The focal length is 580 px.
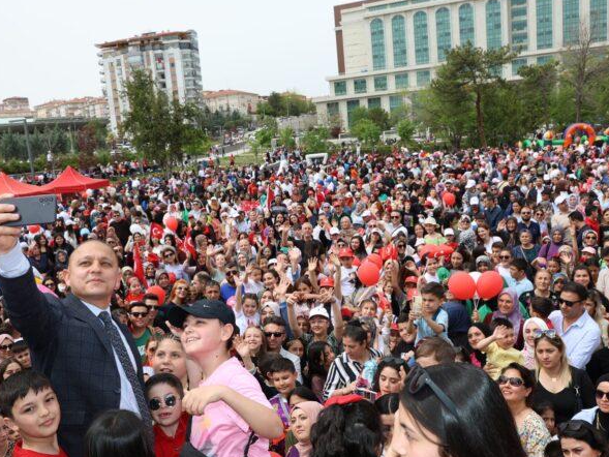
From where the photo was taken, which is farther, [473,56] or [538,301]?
[473,56]

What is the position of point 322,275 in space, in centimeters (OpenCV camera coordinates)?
(24, 65, 800)

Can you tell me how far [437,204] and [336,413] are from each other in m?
11.7

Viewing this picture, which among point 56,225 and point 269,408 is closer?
point 269,408

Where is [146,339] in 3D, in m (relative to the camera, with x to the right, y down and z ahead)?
(-1.71, 1.20, 6.12)

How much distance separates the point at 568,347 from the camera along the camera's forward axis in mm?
5400

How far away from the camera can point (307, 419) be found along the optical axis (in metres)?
3.30

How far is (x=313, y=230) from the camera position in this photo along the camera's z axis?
1110cm

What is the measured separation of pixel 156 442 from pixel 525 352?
3691mm

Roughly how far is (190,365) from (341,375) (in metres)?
1.66

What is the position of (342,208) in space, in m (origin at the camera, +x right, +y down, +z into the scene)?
(0.90, -0.47, 13.68)

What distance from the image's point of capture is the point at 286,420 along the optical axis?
4.14 m

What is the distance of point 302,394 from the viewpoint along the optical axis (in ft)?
12.6

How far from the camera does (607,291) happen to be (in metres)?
7.12

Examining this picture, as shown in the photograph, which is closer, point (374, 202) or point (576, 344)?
point (576, 344)

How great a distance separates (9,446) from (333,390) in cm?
238

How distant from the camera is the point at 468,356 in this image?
16.8 ft

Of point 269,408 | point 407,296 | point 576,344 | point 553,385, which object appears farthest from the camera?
point 407,296

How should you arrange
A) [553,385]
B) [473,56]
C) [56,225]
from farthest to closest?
[473,56] > [56,225] > [553,385]

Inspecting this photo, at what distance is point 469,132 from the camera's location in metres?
38.9

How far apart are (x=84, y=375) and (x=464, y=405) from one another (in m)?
1.63

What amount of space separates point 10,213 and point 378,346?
4.31 metres

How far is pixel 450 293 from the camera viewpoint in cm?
675
